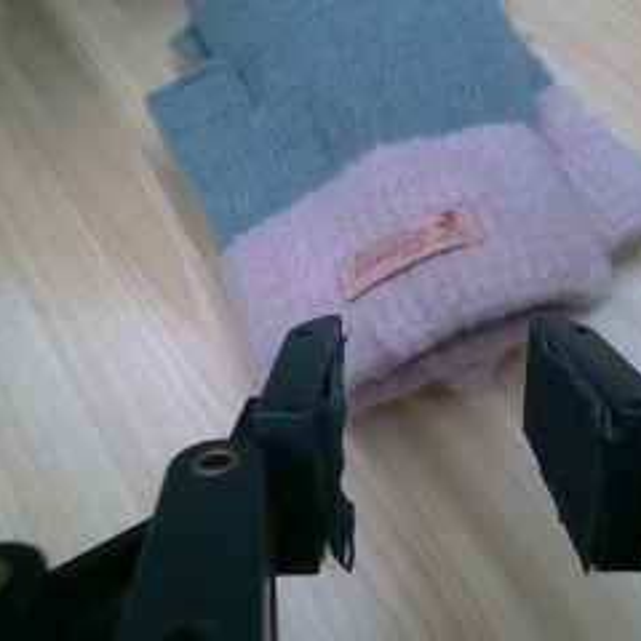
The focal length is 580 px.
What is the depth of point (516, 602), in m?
0.134
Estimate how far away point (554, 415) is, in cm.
8.8
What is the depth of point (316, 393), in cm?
7.6
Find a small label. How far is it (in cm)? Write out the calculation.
Position in the image: (447, 231)
Edges: (343, 277), (472, 218)
Size in the image = √((472 − 343)² + (277 − 218)²) = 142 px
True size ≈ 3.1 cm
Depth = focal length × true size / size in the image = 580 × 3.1 / 142 = 12.7 cm
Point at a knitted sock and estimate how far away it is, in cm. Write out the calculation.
Position in the image: (351, 118)
Edges: (217, 239), (546, 99)
Size in the image = √((546 − 217)² + (239 − 99)²) = 358 px
True size ≈ 9.9 cm
Depth = focal length × true size / size in the image = 580 × 9.9 / 358 = 16.0 cm
